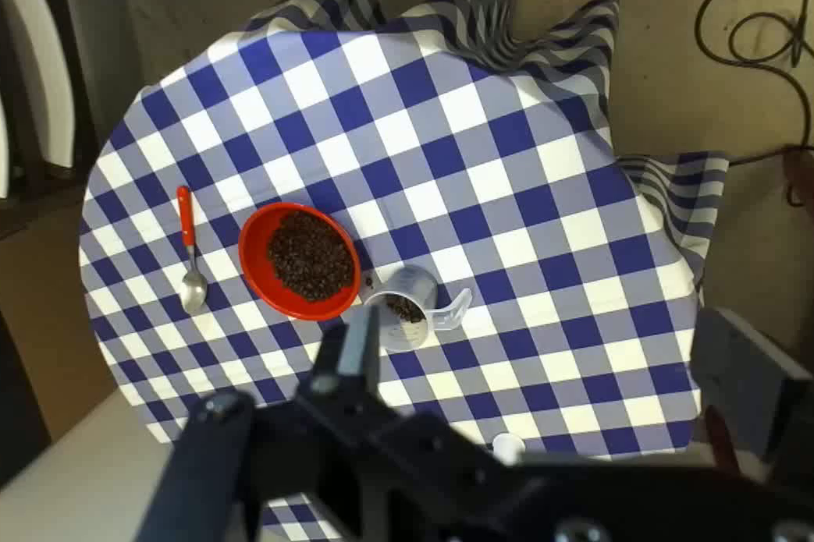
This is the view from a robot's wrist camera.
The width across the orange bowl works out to 159 mm.
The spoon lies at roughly 818 mm from the camera.
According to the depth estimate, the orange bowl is 711 mm from the camera.
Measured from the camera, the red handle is 757 mm away.
